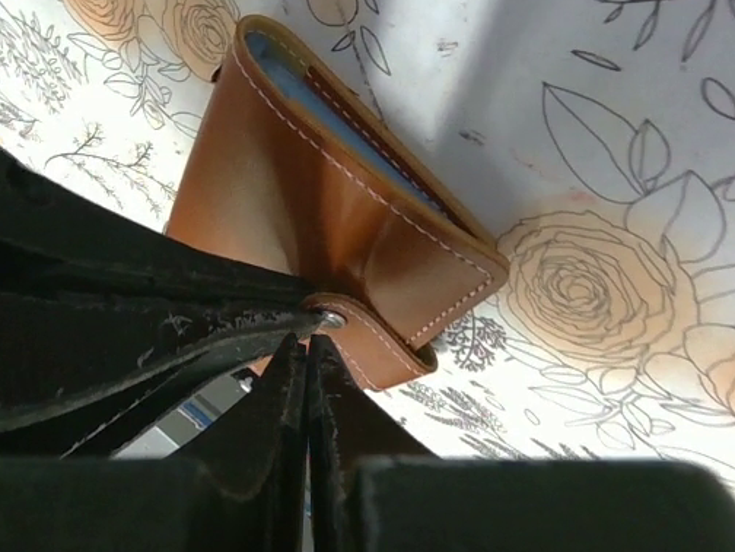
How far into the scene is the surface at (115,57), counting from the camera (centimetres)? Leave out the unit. 17.6
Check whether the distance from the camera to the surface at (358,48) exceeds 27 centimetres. no
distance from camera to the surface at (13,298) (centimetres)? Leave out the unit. 8.2
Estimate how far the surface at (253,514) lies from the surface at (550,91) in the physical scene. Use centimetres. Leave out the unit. 9.1
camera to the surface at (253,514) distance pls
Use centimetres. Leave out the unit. 4.5
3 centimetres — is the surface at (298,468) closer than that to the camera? no
